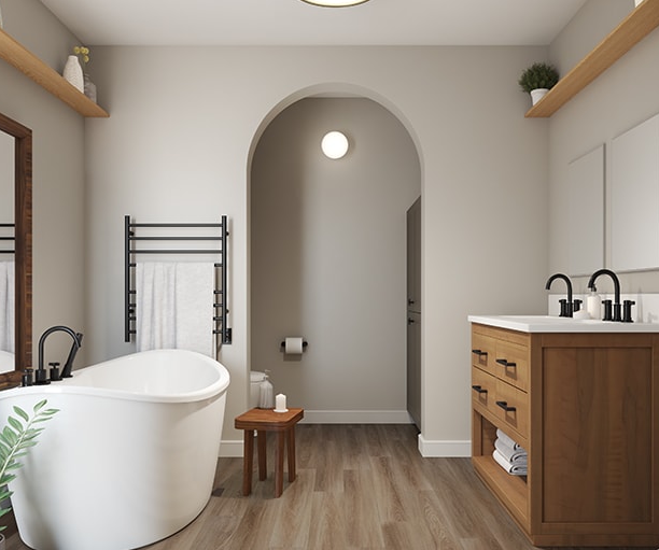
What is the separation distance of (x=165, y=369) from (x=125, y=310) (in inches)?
20.5

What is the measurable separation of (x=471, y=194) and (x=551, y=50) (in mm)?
1044

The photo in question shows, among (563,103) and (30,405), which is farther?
(563,103)

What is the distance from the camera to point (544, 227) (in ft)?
14.5

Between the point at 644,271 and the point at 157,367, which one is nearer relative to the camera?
the point at 644,271

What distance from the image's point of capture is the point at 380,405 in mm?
5547

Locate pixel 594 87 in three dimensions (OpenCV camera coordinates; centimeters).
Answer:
(142, -100, 364)

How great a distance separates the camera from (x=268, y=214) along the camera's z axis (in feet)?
18.3

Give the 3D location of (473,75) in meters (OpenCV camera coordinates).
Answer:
(0.94, -1.30, 4.44)

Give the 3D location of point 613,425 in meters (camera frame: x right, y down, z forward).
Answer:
(1.14, 0.61, 2.69)

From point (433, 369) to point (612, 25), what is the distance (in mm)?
2222

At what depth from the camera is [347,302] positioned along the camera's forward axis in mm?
5565

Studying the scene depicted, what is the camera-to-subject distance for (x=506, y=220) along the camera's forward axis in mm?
4401

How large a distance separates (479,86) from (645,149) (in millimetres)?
1623

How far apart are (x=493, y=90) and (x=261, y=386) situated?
2571 millimetres

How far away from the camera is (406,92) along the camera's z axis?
14.5ft

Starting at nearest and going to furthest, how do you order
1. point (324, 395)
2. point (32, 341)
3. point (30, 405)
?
point (30, 405) → point (32, 341) → point (324, 395)

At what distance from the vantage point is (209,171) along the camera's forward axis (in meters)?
4.39

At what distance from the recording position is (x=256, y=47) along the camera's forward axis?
4.42 metres

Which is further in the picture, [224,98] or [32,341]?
[224,98]

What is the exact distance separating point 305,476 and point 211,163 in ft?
6.73

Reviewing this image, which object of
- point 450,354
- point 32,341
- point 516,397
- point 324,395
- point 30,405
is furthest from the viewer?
point 324,395

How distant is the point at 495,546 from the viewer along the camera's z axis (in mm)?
2755
